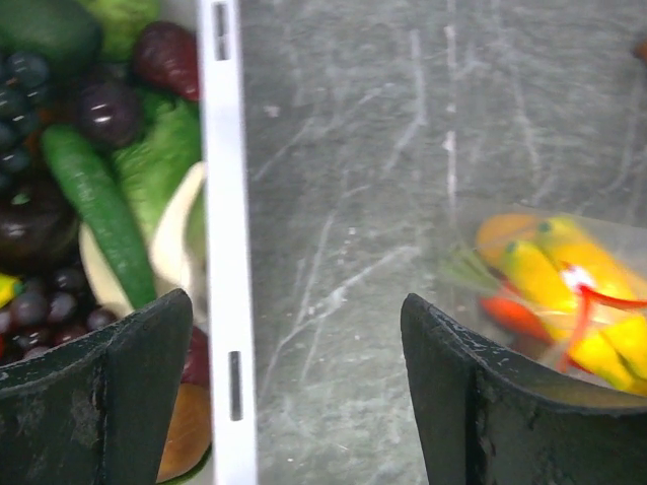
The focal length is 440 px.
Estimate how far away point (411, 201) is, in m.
0.424
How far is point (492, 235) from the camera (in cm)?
41.2
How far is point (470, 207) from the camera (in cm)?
43.3
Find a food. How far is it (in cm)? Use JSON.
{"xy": [166, 46], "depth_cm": 29.4}
